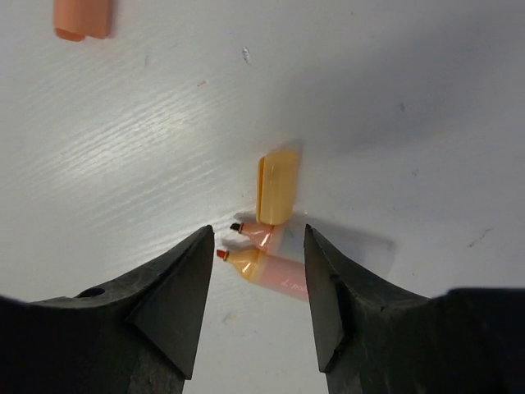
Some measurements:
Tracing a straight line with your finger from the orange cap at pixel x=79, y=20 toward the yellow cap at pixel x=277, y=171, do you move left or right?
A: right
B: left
A: right
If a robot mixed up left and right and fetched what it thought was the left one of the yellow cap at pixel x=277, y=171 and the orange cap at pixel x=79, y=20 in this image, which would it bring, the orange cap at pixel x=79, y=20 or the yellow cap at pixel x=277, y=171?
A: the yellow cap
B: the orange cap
A: the yellow cap
